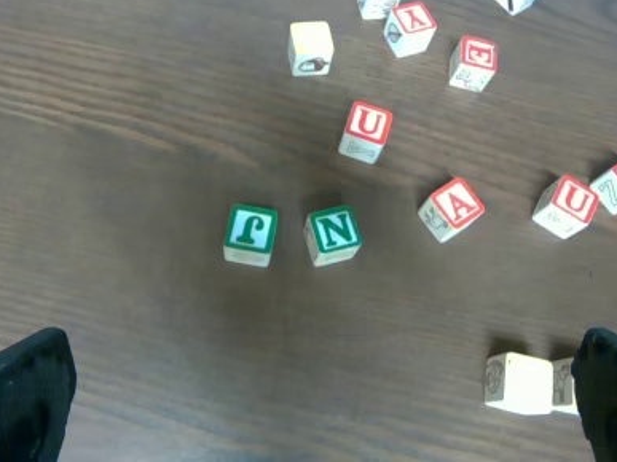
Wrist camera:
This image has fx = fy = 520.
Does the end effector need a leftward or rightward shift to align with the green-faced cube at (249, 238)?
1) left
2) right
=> 1) left
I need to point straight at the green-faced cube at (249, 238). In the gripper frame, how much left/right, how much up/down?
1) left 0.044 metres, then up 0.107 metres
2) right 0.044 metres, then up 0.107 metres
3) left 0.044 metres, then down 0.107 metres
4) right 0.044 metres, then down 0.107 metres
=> 3) left 0.044 metres, then down 0.107 metres
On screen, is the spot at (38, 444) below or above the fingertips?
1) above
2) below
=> 2) below
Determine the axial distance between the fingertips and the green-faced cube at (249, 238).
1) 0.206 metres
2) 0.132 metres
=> 1) 0.206 metres
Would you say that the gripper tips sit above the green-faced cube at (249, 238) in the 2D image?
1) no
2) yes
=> 1) no
